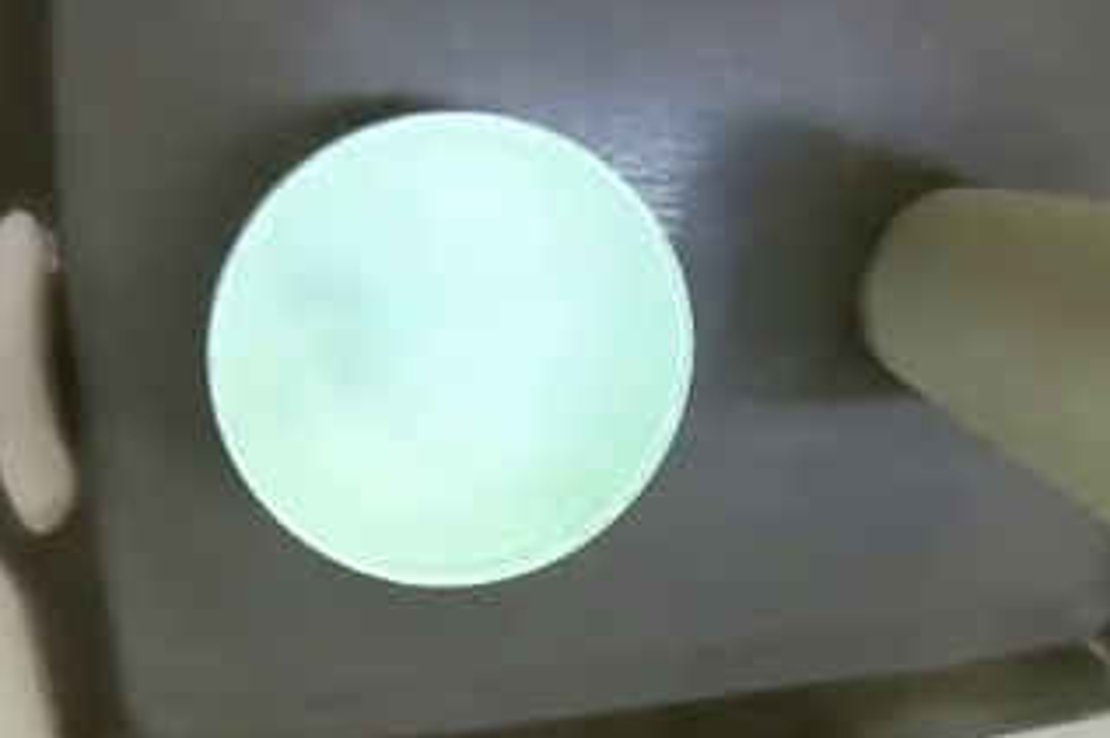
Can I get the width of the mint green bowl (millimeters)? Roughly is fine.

115 mm

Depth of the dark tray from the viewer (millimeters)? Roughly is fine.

346 mm

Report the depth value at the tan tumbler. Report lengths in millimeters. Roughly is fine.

259 mm

